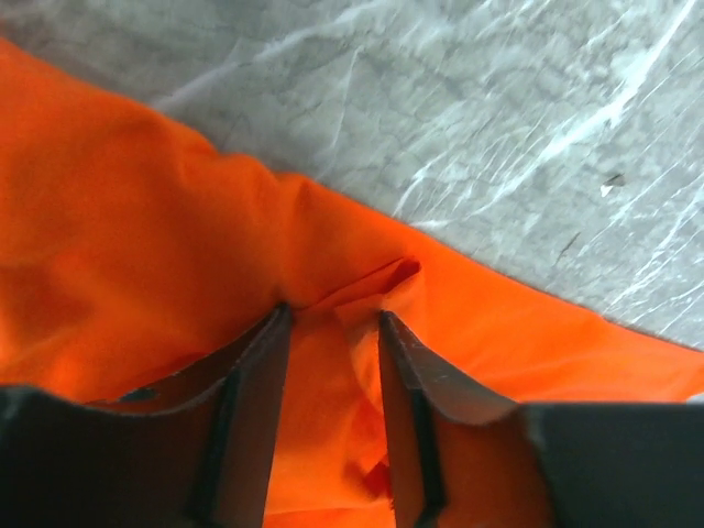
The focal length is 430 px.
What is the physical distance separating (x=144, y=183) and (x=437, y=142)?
0.09 metres

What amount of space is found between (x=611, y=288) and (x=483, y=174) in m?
0.16

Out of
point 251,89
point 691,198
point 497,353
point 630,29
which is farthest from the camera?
point 691,198

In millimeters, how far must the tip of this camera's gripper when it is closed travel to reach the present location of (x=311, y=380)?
27

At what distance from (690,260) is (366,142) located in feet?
0.91

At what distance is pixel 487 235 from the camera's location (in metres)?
0.18

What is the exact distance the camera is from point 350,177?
0.14 metres

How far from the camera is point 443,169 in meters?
0.15

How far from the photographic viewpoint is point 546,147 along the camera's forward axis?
0.554 feet

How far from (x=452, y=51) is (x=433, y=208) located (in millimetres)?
53

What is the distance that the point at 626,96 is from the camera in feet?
0.57

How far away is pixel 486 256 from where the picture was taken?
190mm

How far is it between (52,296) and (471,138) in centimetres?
13.3

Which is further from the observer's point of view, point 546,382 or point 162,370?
point 546,382

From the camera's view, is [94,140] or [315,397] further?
[315,397]

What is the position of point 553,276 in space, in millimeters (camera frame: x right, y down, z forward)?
(106, 5, 223)

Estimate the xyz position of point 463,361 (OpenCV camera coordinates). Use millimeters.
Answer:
(56, 47, 212)

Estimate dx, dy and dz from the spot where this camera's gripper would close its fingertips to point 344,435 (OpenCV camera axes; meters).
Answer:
(0.004, 0.051, 0.026)

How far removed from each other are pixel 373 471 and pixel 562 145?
6.56 inches

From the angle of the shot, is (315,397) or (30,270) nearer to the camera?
(30,270)

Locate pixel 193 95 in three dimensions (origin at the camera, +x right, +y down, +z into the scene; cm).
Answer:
(-3.8, -4.2, 10.4)

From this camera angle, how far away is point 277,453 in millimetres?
162

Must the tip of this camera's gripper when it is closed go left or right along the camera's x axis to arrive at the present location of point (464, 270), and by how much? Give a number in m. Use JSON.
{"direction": "right", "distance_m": 0.054}

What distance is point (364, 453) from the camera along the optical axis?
192 millimetres

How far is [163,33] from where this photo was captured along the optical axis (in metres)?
0.10

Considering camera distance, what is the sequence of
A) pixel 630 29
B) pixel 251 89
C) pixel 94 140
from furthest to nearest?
pixel 630 29 > pixel 251 89 > pixel 94 140

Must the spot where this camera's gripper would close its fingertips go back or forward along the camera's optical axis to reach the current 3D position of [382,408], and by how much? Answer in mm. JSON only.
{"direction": "forward", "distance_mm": 33}
